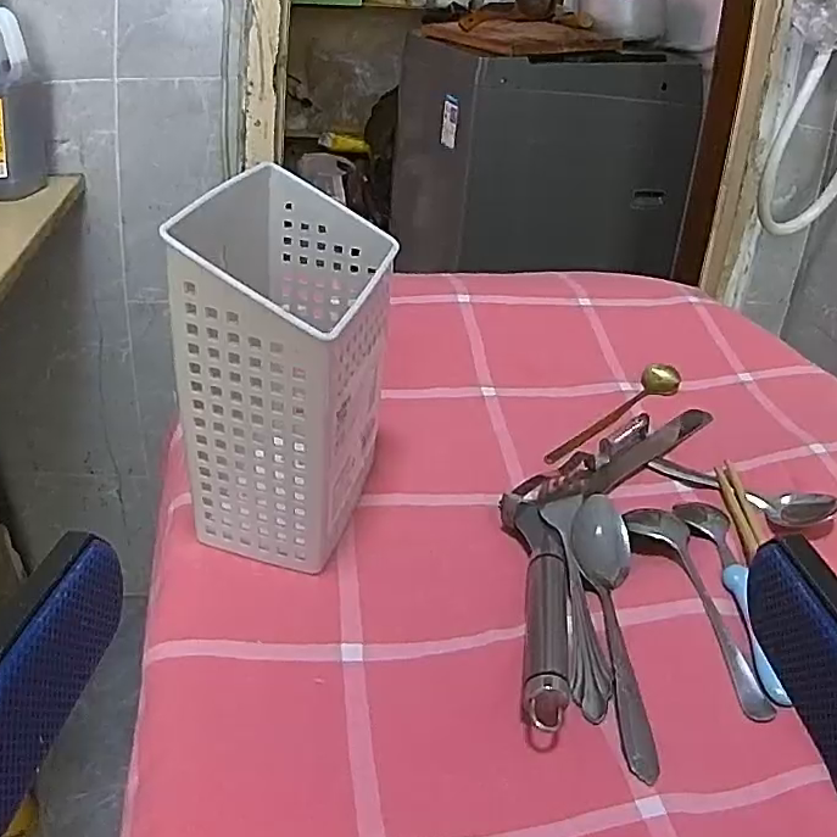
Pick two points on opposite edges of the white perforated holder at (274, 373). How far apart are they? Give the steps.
Physical size ≈ 19.9 cm
Edge pixels: (242, 556), (286, 170)
Size in pixels = √((286 - 242)² + (556 - 170)²) = 388 px
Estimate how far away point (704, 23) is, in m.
1.391
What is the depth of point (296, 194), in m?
0.383
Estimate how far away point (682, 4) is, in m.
1.475
